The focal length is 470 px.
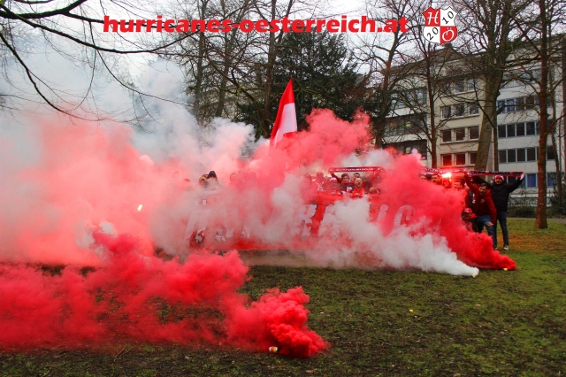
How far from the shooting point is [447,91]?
19.9m

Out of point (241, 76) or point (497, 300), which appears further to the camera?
point (241, 76)

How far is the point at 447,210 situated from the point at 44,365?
729cm

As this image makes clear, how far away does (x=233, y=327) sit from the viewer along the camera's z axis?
4.84 m

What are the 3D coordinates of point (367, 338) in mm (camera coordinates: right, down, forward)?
(865, 1536, 4812)

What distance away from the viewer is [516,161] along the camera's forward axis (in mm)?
49062

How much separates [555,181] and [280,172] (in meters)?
26.2

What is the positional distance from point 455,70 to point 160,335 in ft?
58.1

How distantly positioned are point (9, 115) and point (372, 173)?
7.14 meters

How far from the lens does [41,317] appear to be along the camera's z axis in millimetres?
5062

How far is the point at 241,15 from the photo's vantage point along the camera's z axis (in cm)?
1115

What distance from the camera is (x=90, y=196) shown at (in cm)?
964

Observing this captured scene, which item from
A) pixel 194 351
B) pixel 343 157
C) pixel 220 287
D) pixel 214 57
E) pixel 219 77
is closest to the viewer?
pixel 194 351

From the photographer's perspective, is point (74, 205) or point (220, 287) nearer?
point (220, 287)

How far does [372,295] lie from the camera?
6.71m

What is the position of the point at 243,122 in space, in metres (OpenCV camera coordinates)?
(-1.59, -2.67, 19.00)

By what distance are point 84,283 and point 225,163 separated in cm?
622

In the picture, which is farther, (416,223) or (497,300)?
(416,223)

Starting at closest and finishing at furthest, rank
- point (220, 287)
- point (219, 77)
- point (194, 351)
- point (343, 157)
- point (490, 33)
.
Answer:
point (194, 351), point (220, 287), point (343, 157), point (219, 77), point (490, 33)

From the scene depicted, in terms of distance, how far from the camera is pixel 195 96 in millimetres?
14141

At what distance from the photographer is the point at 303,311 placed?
459cm

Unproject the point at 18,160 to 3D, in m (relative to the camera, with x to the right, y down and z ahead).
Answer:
(-5.15, -0.54, 9.13)

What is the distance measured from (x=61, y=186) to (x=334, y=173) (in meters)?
5.76
